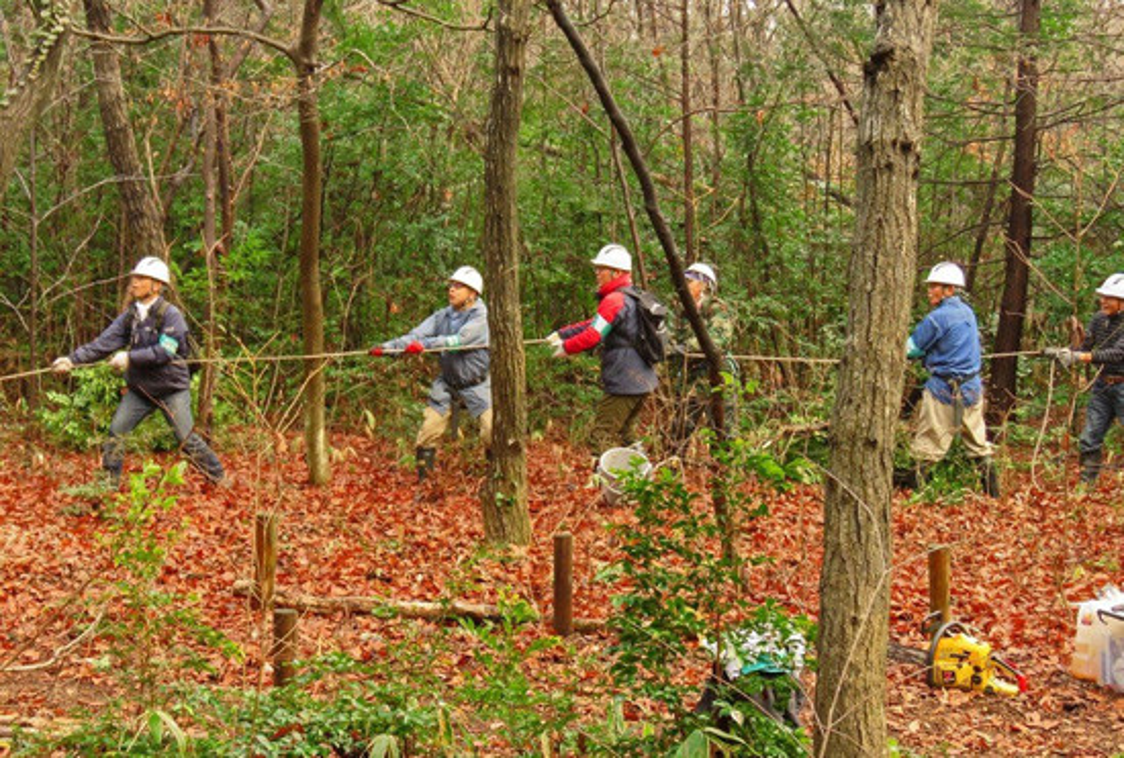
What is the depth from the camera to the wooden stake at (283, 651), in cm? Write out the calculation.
Opposite edges: (286, 607), (280, 686)
Real span across the view ≈ 37.6 cm
Apparent span = √((286 - 280)² + (686 - 607)²) = 79 px
Focal length ≈ 1220 px
Distance from the camera = focal length × real span / apparent span = 1220 × 37.6 / 79 = 580.7 cm
